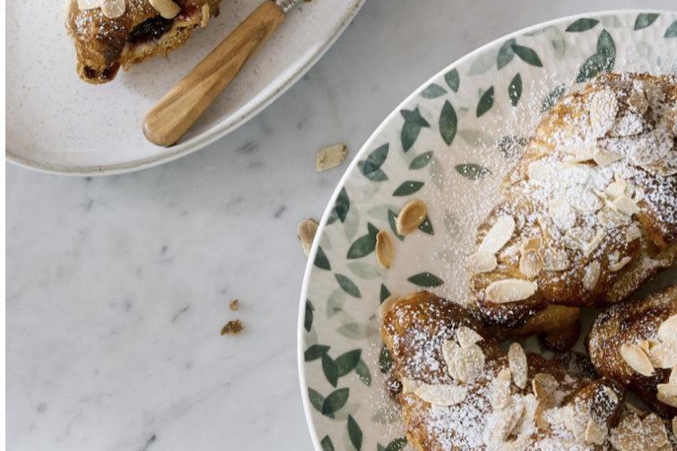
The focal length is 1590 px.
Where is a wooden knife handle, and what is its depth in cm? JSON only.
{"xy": [210, 78], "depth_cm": 65.3}
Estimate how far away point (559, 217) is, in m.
0.586
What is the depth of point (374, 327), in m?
0.627
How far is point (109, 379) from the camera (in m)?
0.680
